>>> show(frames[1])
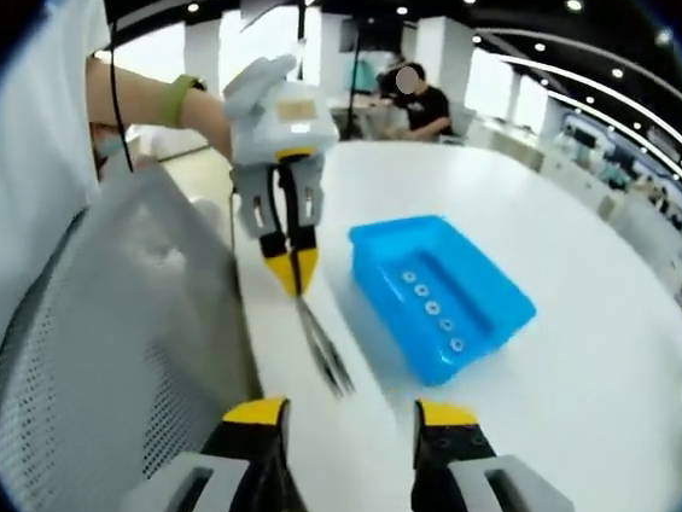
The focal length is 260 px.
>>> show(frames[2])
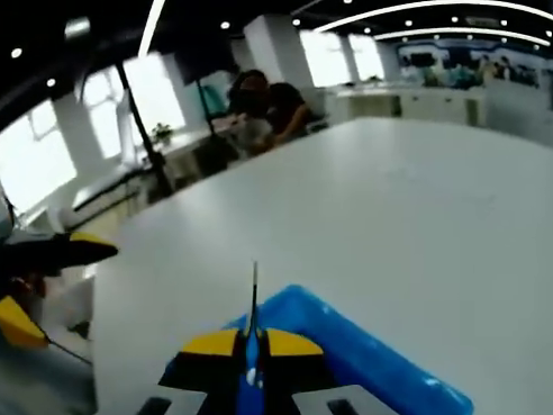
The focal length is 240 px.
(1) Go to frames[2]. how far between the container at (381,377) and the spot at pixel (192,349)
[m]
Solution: ~0.129 meters
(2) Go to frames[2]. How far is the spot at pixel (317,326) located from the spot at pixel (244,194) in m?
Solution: ~0.389 meters
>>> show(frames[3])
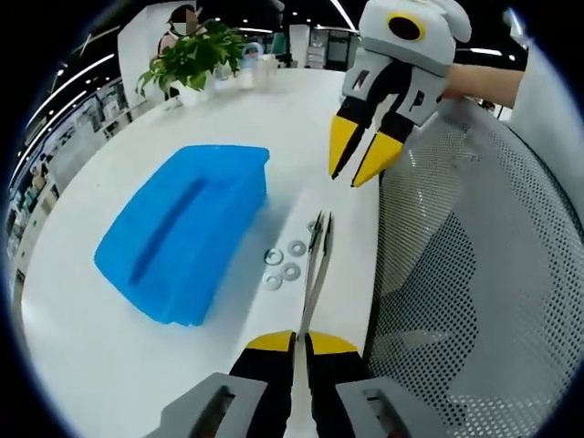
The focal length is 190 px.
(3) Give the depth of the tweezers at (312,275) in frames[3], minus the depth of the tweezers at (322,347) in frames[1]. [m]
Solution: -0.055 meters
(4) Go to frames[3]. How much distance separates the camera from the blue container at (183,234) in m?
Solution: ~0.174 meters
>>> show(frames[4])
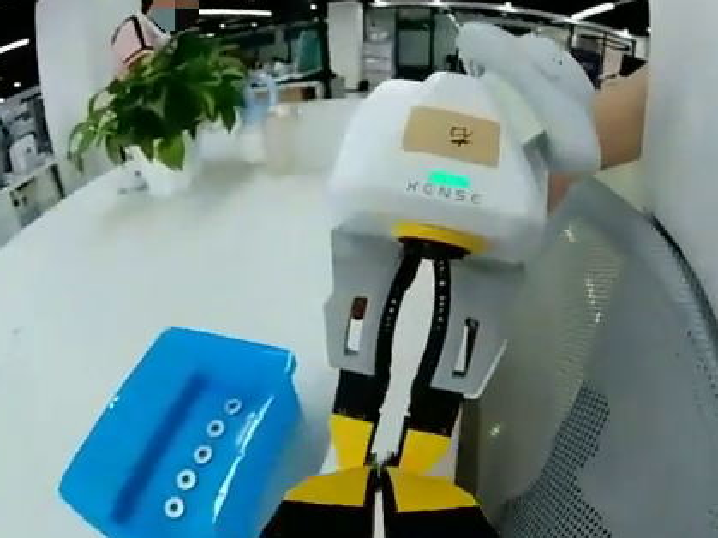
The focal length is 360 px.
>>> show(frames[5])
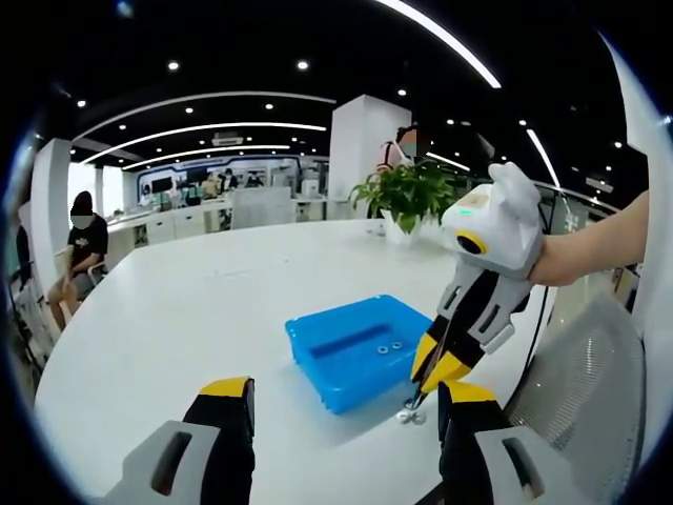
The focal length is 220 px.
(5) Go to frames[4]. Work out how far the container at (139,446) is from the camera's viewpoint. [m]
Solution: ~0.215 meters
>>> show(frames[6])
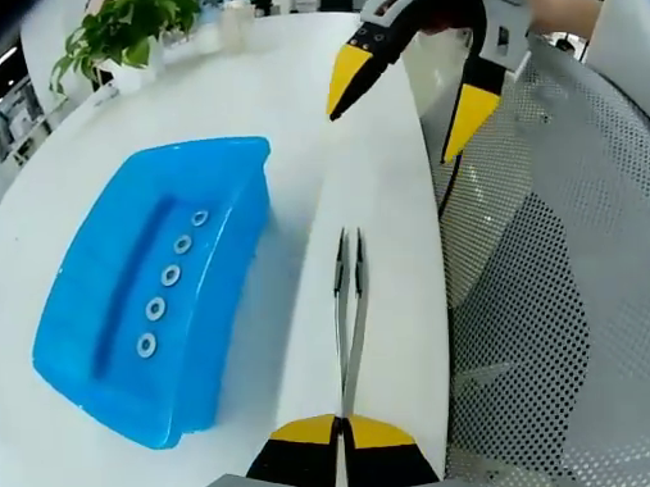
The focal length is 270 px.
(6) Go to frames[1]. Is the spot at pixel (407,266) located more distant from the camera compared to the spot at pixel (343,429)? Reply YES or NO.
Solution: YES
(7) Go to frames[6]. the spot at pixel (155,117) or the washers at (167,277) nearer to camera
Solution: the washers at (167,277)
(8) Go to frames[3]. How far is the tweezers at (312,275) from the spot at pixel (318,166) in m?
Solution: ~0.153 meters
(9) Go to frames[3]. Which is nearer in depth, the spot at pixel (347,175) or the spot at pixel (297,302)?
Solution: the spot at pixel (297,302)
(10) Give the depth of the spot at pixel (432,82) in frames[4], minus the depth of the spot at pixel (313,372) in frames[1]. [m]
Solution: -0.097 meters
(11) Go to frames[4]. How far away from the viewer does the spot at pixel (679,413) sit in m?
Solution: ~0.116 meters
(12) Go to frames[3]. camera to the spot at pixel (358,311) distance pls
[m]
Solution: ~0.138 meters
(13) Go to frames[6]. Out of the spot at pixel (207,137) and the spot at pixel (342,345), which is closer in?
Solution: the spot at pixel (342,345)
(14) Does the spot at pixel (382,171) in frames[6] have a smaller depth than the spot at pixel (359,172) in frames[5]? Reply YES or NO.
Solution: YES
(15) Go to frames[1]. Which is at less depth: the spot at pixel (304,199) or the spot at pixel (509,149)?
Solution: the spot at pixel (304,199)
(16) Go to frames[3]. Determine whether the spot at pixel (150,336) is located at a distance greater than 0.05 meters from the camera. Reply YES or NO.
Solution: YES
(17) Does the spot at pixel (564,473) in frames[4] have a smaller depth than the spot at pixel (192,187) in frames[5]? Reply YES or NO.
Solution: YES
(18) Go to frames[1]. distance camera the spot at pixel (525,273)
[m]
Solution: ~0.303 meters
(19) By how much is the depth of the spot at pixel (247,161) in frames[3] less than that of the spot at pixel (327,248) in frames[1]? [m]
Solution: 0.140 meters
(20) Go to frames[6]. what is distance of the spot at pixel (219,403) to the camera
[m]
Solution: ~0.118 meters
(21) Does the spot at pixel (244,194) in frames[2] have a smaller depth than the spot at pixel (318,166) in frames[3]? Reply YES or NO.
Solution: NO
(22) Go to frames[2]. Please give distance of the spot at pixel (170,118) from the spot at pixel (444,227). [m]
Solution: ~3.962 meters
